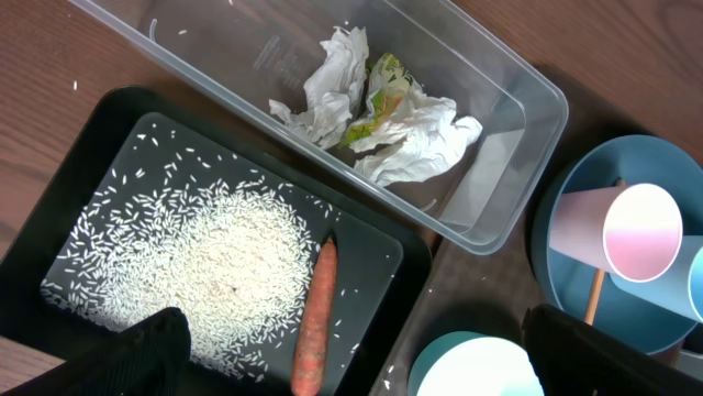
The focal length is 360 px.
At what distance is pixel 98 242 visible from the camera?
0.893 ft

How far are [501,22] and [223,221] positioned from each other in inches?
12.66

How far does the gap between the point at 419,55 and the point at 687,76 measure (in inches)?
13.22

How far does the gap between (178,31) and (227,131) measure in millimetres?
91

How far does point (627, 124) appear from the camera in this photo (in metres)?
0.38

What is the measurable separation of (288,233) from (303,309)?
0.07 metres

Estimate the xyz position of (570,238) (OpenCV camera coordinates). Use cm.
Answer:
(19.0, 3.4, 31.0)

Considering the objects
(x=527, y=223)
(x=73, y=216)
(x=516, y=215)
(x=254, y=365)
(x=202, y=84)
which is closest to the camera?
(x=202, y=84)

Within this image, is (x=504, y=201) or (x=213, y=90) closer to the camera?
(x=213, y=90)

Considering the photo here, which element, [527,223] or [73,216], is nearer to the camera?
[73,216]

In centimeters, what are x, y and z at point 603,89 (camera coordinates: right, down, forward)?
(26.5, -11.6, 37.5)

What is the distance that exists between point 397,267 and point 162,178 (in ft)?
0.69

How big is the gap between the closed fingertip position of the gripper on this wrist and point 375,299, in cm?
23.2

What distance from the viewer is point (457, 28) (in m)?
0.24

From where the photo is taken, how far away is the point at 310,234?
0.31 metres

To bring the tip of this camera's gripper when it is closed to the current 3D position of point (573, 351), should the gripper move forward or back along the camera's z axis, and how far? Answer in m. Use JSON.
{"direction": "back", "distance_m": 0.019}

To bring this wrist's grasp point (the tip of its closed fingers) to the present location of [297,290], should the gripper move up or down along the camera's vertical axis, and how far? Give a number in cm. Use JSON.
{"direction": "down", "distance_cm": 4.5}

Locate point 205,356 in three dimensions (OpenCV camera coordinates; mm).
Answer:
(-121, 129, 289)

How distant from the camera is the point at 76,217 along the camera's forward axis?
26.7 centimetres

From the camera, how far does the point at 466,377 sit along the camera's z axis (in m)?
0.34

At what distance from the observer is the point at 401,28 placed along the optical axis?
0.899 feet

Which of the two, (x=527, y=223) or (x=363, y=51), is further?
(x=527, y=223)

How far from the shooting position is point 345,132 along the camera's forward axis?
0.879ft

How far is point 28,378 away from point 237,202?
198 mm

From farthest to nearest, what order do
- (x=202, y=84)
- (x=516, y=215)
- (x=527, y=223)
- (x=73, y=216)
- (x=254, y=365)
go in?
(x=527, y=223) > (x=254, y=365) > (x=73, y=216) > (x=516, y=215) > (x=202, y=84)

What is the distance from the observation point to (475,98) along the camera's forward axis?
1.032 ft

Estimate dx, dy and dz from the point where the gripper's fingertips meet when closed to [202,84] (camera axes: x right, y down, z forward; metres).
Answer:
(-0.085, -0.099, 0.107)
